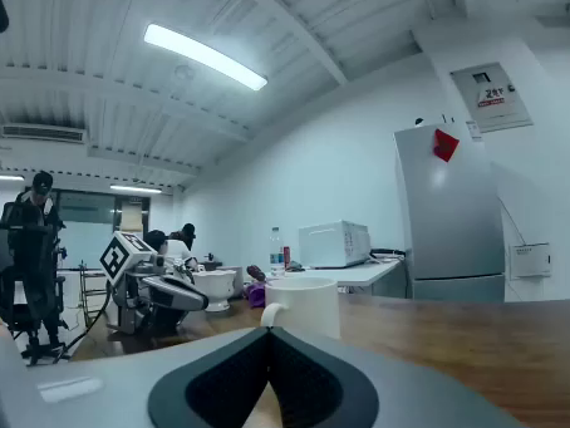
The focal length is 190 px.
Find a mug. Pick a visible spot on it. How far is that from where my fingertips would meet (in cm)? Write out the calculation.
Where the fingertips would meet: pixel (261, 330), depth ≈ 10.7 cm
Mug: pixel (296, 303), depth ≈ 16.3 cm
Ahead = object depth − fingertip depth = 16.3 − 10.7 = 5.6 cm
Right of the fingertips ≈ 2.8 cm
Down from the fingertips ≈ 0.2 cm
Distance = √(ahead² + right² + down²) = √(5.6² + 2.8² + 0.2²) = 6.3 cm
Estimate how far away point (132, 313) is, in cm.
24.6
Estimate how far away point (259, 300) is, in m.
0.44
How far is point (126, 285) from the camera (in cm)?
23.6
